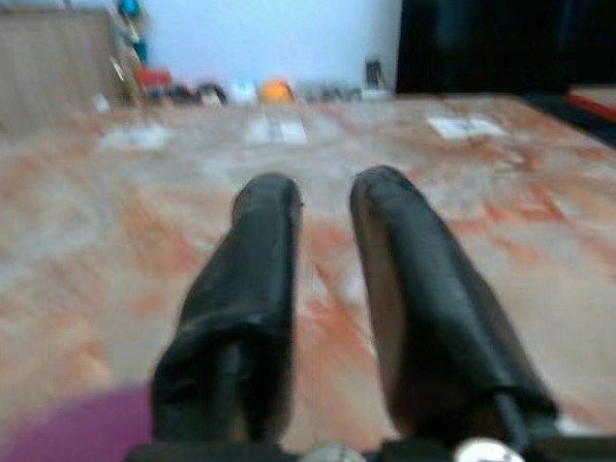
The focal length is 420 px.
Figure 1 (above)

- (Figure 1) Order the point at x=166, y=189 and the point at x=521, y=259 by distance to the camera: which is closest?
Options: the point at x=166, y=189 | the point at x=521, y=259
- the point at x=521, y=259
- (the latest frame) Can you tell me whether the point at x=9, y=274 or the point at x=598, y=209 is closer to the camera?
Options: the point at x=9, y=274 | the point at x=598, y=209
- the point at x=9, y=274
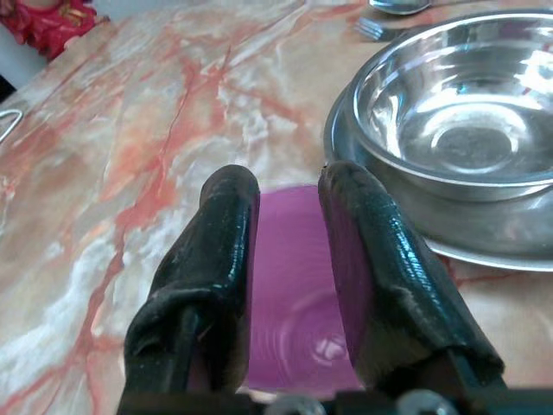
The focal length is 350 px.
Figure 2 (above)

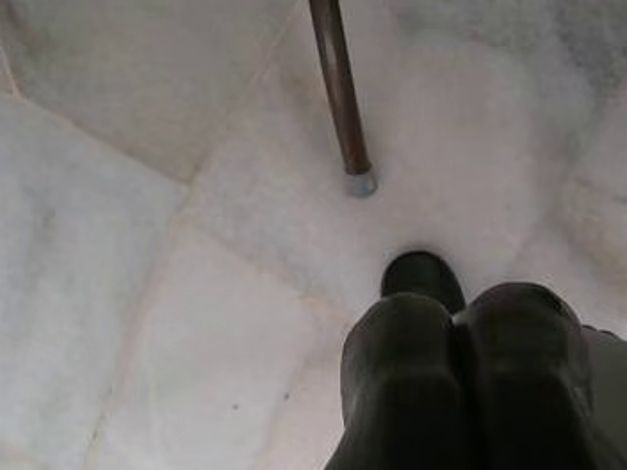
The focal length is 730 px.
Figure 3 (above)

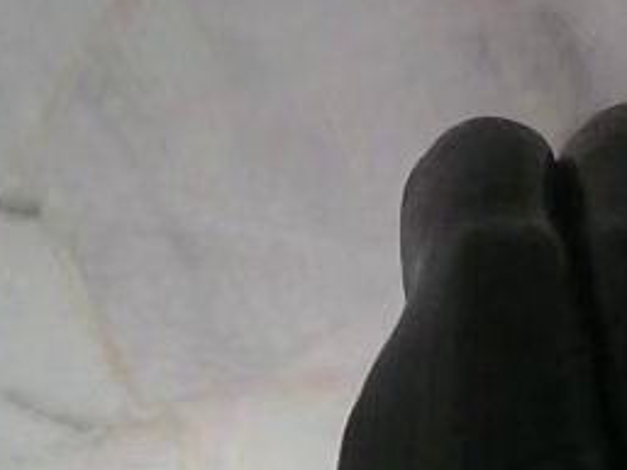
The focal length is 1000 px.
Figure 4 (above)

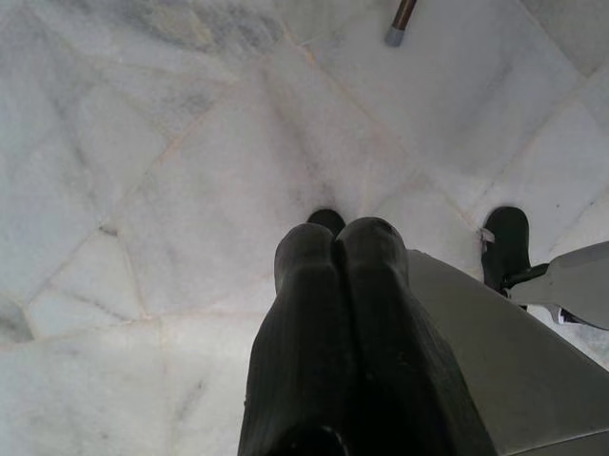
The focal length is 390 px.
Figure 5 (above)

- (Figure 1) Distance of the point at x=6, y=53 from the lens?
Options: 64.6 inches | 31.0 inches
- 31.0 inches
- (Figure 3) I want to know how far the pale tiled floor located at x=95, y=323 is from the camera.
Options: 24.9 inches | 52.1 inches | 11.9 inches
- 24.9 inches
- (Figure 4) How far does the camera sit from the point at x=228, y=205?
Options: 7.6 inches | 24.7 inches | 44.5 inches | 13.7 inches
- 24.7 inches
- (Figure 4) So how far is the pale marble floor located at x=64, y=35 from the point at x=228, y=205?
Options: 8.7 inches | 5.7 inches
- 5.7 inches
